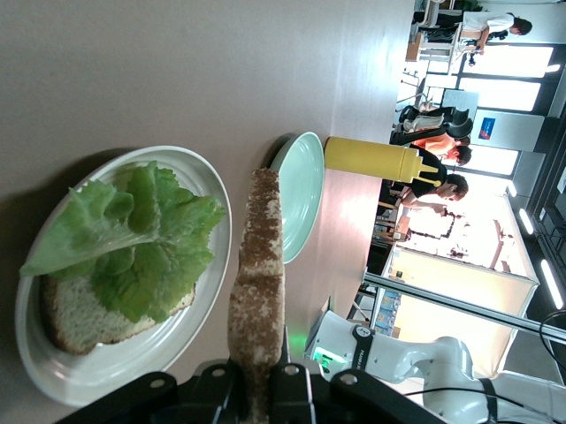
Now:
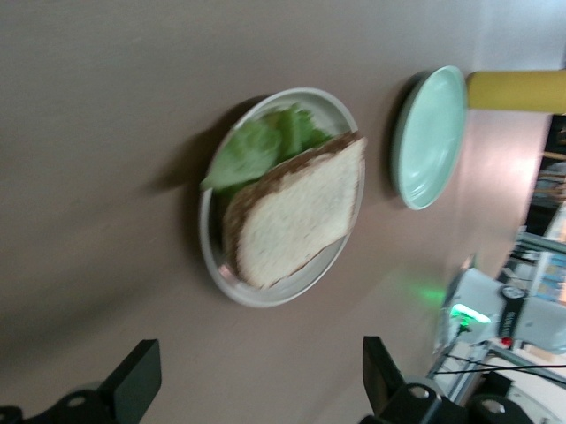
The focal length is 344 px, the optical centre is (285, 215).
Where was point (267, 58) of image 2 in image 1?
[126, 108]
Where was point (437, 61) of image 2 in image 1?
[300, 125]
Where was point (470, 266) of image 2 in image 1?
[328, 308]
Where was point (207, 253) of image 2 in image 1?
[25, 350]
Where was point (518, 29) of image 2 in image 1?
[360, 106]
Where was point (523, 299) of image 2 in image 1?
[371, 338]
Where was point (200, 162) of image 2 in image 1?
[22, 229]
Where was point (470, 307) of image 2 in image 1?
[328, 349]
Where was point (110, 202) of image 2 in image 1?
out of view
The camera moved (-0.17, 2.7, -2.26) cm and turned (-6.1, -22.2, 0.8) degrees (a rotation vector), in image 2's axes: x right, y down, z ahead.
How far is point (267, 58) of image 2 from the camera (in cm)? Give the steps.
Match in image 1: (126, 108)
Lens distortion: small
Without the rotation = (126, 108) rotated by (6.1, 22.2, -0.8) degrees = (265, 80)
Shift in y = 80 - 58 = 22 px
Pixels from centre = 80 - 215 = -135 px
Depth = (focal length · move down - pixels from centre · move ahead) / shift = (344 · 2.7 - (-135) · (-2.26)) / 22 = (928.8 - 305.1) / 22 = 623.7 / 22 = 28.4 cm
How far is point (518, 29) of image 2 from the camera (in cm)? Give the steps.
Match in image 1: (360, 106)
Lens distortion: small
Without the rotation = (360, 106) rotated by (6.1, 22.2, -0.8) degrees = (527, 36)
Shift in x = 527 - 518 = 9 px, too small to triangulate
Depth by eye ≈ 69.9 cm
